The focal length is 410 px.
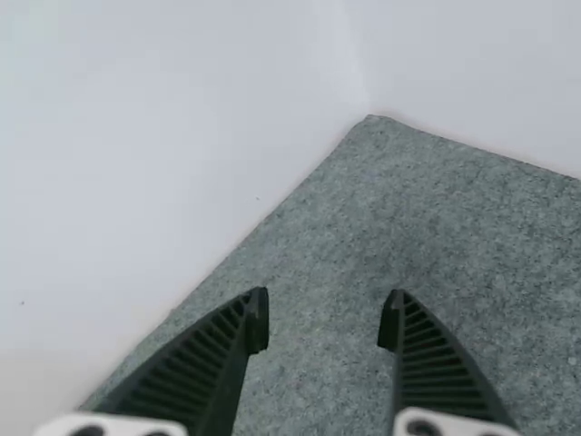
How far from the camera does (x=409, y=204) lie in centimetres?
41.5

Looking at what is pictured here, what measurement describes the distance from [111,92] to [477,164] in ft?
1.122

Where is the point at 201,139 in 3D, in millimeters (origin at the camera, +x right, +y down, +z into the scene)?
(-95, -76, 393)

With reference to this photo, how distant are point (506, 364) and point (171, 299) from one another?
0.322m

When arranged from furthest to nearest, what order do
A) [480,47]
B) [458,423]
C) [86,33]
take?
[480,47]
[86,33]
[458,423]

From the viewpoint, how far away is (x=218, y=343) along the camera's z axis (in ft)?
0.326

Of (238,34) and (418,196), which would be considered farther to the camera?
(418,196)

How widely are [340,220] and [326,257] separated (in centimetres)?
4.6

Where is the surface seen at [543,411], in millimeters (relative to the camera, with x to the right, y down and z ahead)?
(167, 133, 282)

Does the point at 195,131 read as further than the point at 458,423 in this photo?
Yes

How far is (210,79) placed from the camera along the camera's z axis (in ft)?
1.228

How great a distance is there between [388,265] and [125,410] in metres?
0.329

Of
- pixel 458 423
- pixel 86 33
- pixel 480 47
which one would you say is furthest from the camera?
pixel 480 47

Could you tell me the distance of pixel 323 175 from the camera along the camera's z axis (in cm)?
47.7

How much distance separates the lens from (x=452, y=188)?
0.408 m

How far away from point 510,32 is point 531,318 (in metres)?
0.226

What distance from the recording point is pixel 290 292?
406 mm

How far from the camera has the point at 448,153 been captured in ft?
1.422

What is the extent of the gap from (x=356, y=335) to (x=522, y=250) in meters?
0.159

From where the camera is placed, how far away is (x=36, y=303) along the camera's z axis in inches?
13.85

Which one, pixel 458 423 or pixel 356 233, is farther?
pixel 356 233

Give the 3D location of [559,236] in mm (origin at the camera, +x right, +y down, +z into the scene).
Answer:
(218, 15, 346)

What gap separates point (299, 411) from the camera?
0.339 metres
